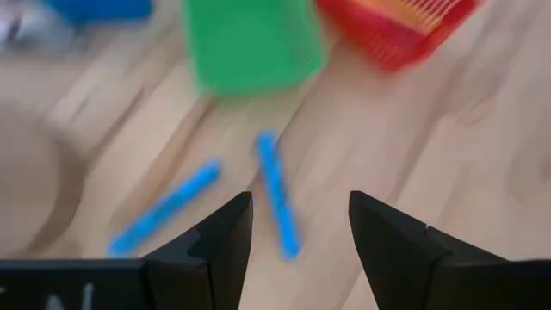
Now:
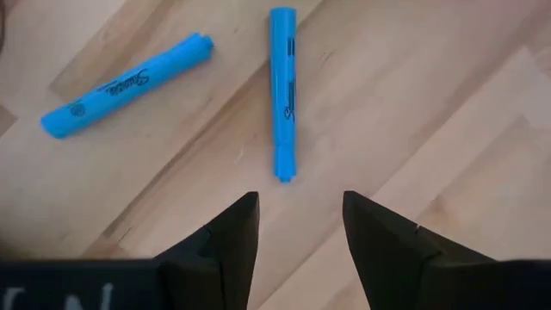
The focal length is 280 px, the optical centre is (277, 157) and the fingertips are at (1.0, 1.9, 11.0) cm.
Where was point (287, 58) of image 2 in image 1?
[273, 166]
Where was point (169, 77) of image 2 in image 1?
[193, 195]
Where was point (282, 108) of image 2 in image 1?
[276, 203]
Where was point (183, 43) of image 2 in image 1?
[200, 170]
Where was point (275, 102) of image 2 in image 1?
[269, 200]
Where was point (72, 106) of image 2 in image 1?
[127, 230]
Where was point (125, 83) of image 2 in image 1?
[164, 206]
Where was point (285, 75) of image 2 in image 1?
[273, 178]
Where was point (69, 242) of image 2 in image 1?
out of view
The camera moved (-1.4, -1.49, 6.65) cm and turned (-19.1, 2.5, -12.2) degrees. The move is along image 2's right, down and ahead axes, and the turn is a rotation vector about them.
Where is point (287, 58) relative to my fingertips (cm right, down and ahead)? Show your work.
Same point in image 1: (273, 166)
Lens distortion: small
Without the rotation = (273, 166) rotated by (19.1, -2.5, 12.2) degrees = (269, 68)
Shift in x = 269 - 287 = -18 px
Pixels from centre = 269 - 277 = -8 px
Depth = (focal length × move right - pixels from centre × move ahead) / shift = (280 × (-1.4) - (-8) × 6.65) / (-18) = (-392 - (-53.2)) / (-18) = -338.8 / (-18) = 18.8 cm
Right of the camera = (x - centre x) × depth / focal length = (287 - 277) × 18.8 / 280 = 0.7 cm
Down from the camera = (y - centre y) × depth / focal length = (58 - 157) × 18.8 / 280 = -6.6 cm
From the fingertips = (right, down, depth) - fingertips = (0.7, -6.6, 18.8) - (1.0, 1.9, 11.0) = (-0.3, -8.5, 7.8) cm
Is that point where the fingertips would close? no
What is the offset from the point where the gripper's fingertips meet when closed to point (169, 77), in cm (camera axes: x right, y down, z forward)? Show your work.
Same point in image 1: (193, 195)
Lens distortion: small, but the point shifts too little to triangulate reliably
Estimated depth ≈ 18.8 cm
Right of the camera = (x - centre x) × depth / focal length = (169 - 277) × 18.8 / 280 = -7.3 cm
Down from the camera = (y - centre y) × depth / focal length = (77 - 157) × 18.8 / 280 = -5.4 cm
From the fingertips = (right, down, depth) - fingertips = (-7.3, -5.4, 18.8) - (1.0, 1.9, 11.0) = (-8.3, -7.3, 7.8) cm
Is that point where the fingertips would close? no
